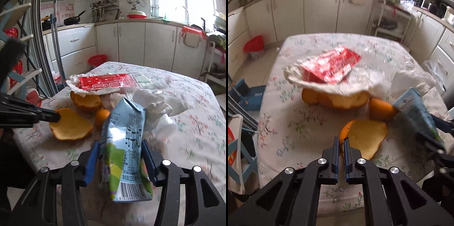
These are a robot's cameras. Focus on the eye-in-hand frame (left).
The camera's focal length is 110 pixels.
As seen in the photo, which lies farther from the camera: the surface at (56, 164) or the crumpled milk carton located at (126, 153)?
(1) the surface at (56, 164)
(2) the crumpled milk carton located at (126, 153)

(1)

the depth at the surface at (180, 125)?
(1) 2.3 inches
(2) 4.1 inches
(3) 7.1 inches
(4) 1.3 inches

(3)

How far off is the surface at (155, 30) from whoever took this picture?
(1) 22.9 inches
(2) 34.2 inches

(2)

From this vantage point, how far off is the surface at (121, 26)?
(1) 77.6 inches
(2) 40.1 inches

(2)

Any idea how far the surface at (101, 204) is from the crumpled milk carton located at (126, 153)?
(1) 1.0 inches
(2) 1.8 inches
(3) 3.1 inches
(4) 0.6 inches

(3)

What is the distance between the camera and the surface at (101, 204)?
(1) 1.7 inches
(2) 0.8 inches
(3) 3.7 inches
(4) 0.4 inches

(3)

